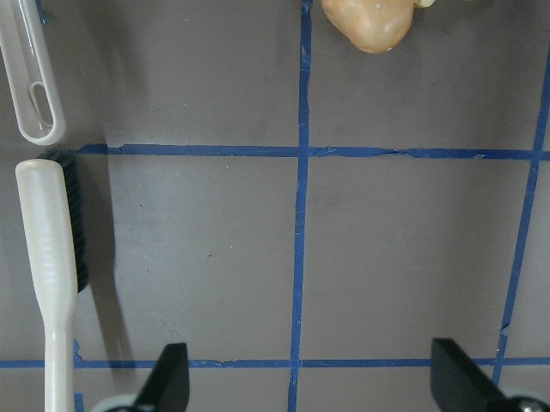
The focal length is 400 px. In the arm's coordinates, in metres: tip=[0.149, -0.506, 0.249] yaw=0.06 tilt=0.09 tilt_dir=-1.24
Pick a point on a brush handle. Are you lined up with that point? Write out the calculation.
Brush handle: pixel (40, 180)
Spot straight below the gripper: (282, 217)
Error right in the image ≈ -0.213 m
Error up in the image ≈ 0.048 m
Image right, in the arm's axes = (cos(yaw), sin(yaw)) = (cos(0.06), sin(0.06)) = (0.998, 0.060)
Image up, in the arm's axes = (-sin(yaw), cos(yaw)) = (-0.060, 0.998)
Move = error right · image right + error up · image up = -0.213 · (0.998, 0.060) + 0.048 · (-0.060, 0.998) = (-0.215, 0.035) m
Goal = tip + move = (0.149, -0.506) + (-0.215, 0.035) = (-0.066, -0.471) m
Length of the move = √((-0.215)² + 0.035²) = 0.218 m
Lined up (within 0.02 m)? 0.218 ≥ 0.02, so no
